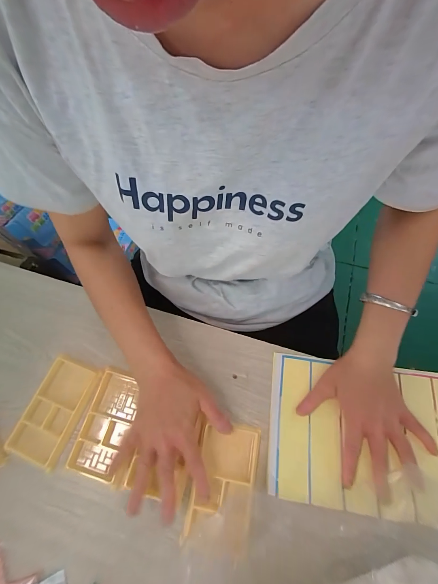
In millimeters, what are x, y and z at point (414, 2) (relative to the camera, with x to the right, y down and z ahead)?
(94, -139, 127)

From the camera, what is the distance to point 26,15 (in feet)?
0.512

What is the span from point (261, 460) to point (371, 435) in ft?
0.463

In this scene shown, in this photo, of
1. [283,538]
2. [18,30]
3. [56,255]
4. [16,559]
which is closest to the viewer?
[18,30]

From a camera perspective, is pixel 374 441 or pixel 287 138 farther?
pixel 374 441

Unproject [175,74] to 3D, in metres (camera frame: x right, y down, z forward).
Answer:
(-0.025, -0.128, 0.157)

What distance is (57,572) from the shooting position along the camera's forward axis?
1.017ft

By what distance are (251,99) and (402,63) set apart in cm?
8.1

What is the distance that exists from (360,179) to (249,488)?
353 mm

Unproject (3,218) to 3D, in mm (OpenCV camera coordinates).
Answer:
(-409, -140, 504)

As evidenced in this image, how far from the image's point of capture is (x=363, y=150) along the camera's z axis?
17.4 centimetres

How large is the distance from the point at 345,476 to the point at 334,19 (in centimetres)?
42.6

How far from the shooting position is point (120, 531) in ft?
1.074

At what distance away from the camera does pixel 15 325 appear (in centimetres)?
44.7

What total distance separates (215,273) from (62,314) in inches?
12.08

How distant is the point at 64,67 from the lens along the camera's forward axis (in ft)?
0.564

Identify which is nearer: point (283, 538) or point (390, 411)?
point (283, 538)

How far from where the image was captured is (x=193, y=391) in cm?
33.2

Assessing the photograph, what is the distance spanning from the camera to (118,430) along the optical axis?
0.365 meters

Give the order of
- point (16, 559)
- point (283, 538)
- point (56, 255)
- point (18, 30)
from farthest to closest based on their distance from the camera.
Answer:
point (56, 255) → point (16, 559) → point (283, 538) → point (18, 30)

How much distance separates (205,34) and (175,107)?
0.041 metres

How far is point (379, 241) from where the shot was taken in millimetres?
363
